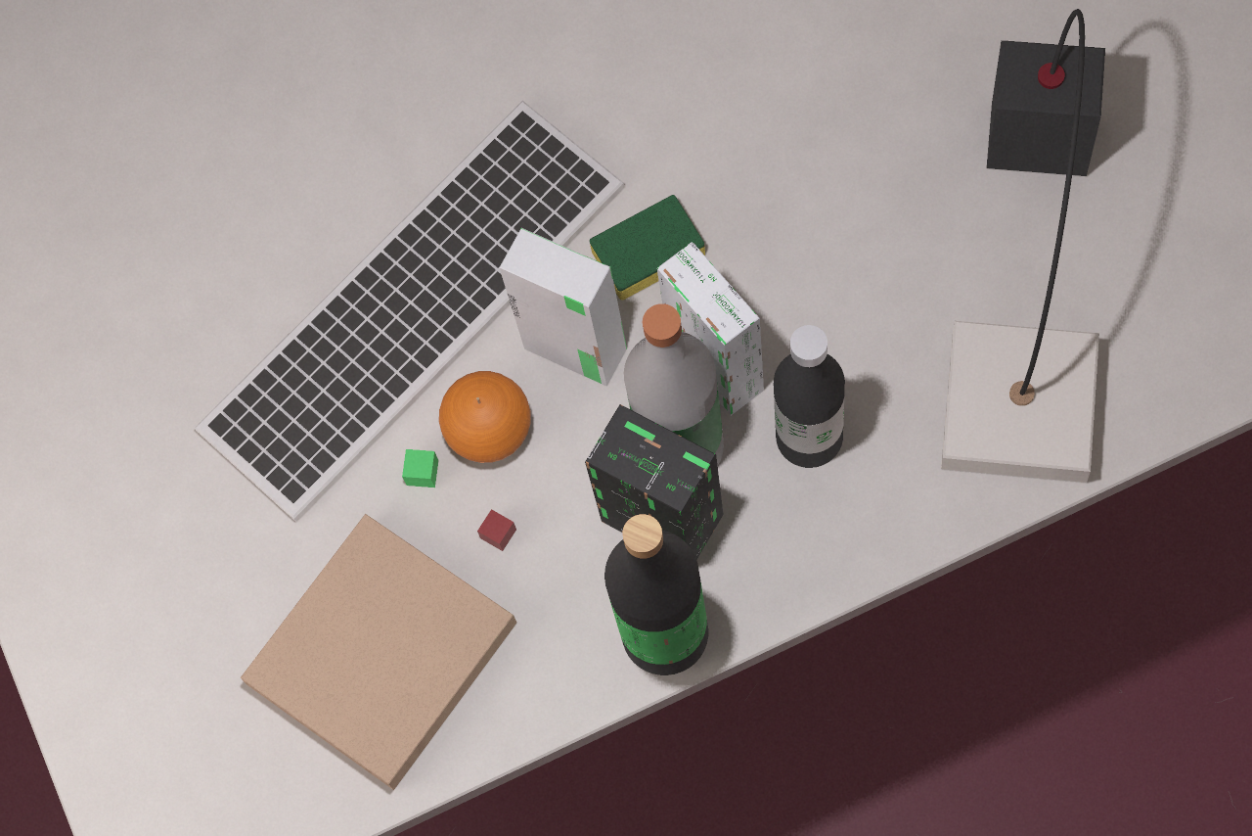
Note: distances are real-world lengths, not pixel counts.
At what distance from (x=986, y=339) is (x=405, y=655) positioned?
581 mm

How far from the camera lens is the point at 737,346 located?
81.28 inches

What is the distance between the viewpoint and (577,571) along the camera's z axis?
2167 mm

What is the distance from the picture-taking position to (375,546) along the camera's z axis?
2.159 m

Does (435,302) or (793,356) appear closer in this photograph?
(793,356)

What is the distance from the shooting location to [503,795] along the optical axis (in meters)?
2.730

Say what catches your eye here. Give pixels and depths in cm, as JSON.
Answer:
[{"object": "cube", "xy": [497, 530], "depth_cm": 216.1}, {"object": "keyboard", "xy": [404, 311], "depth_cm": 224.4}]

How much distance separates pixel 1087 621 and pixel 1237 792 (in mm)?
246

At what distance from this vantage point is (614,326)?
2.155m

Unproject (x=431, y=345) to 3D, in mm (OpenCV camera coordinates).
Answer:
(-176, -66, 2231)

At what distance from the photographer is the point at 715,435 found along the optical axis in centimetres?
211.7

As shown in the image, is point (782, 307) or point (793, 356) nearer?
point (793, 356)

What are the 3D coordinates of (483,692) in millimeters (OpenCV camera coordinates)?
(-124, 239, 2137)

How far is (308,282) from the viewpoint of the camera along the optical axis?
227.9cm

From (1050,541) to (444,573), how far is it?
90.0 centimetres

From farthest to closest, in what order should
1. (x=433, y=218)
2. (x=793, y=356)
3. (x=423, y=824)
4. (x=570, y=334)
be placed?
(x=423, y=824), (x=433, y=218), (x=570, y=334), (x=793, y=356)

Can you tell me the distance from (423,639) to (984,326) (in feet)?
1.858

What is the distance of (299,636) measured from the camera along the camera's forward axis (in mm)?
2137
